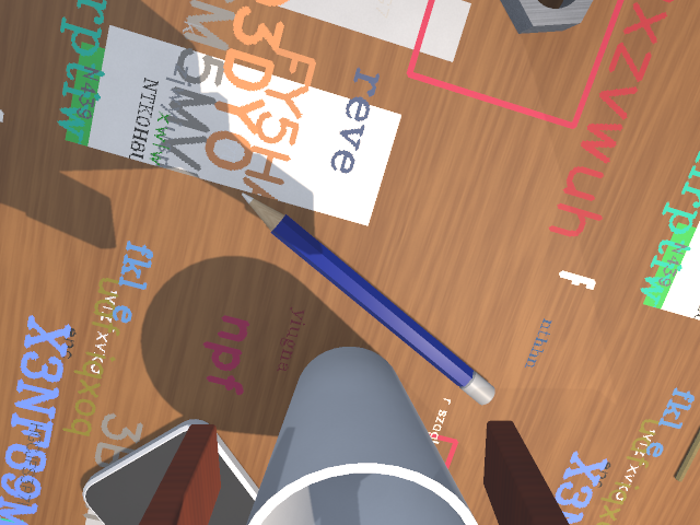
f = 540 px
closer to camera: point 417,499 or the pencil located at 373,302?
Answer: Point 417,499 is closer.
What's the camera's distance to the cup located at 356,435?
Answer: The depth is 6.4 inches.
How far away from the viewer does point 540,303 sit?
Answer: 10.0 inches, roughly.
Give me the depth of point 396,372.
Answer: I'd say 10.2 inches.
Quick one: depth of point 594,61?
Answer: Somewhere near 9.0 inches.
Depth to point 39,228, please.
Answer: Roughly 9.3 inches from the viewpoint.
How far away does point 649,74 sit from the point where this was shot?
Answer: About 9.1 inches.
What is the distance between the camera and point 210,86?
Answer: Roughly 8.9 inches from the viewpoint.
